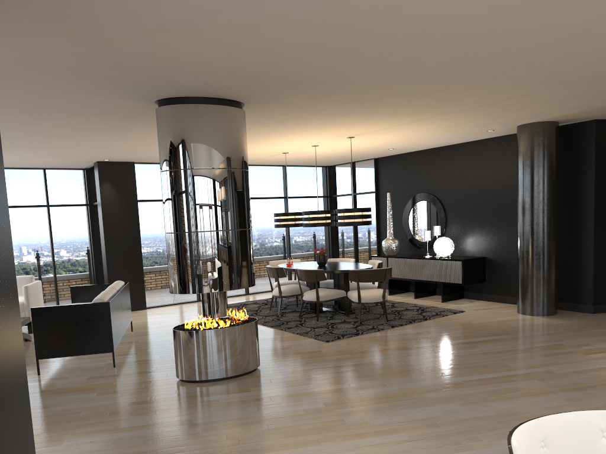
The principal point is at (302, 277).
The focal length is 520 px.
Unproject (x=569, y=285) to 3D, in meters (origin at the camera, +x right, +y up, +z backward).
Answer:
(3.96, -0.13, -7.77)

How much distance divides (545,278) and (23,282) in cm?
806

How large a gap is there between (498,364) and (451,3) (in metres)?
3.57

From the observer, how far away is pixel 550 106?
613 centimetres

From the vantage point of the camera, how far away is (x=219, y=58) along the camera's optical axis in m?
3.76

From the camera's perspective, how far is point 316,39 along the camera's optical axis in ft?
11.3

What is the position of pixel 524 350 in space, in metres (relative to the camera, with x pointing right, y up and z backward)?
(2.43, -0.81, -5.75)

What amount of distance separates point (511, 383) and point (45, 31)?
4.46 metres

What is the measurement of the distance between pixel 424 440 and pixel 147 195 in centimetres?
773

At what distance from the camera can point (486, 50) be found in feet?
12.7

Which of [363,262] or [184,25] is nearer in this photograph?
[184,25]

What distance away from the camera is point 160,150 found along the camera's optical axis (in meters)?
4.97

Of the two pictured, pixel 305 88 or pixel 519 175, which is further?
pixel 519 175

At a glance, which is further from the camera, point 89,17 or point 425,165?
point 425,165

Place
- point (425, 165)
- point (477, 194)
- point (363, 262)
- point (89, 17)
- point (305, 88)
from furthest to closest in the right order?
point (363, 262), point (425, 165), point (477, 194), point (305, 88), point (89, 17)

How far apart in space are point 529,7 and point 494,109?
3.26 metres

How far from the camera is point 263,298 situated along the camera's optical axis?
1055 cm

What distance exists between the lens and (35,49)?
11.1 feet

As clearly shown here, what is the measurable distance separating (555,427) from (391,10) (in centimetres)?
239

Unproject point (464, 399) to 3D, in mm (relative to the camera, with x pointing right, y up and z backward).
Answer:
(1342, -1024, -4348)

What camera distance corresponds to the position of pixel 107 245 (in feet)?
30.7

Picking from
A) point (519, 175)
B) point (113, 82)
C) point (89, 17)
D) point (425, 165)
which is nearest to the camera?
point (89, 17)

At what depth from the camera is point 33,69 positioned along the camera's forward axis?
12.5 feet
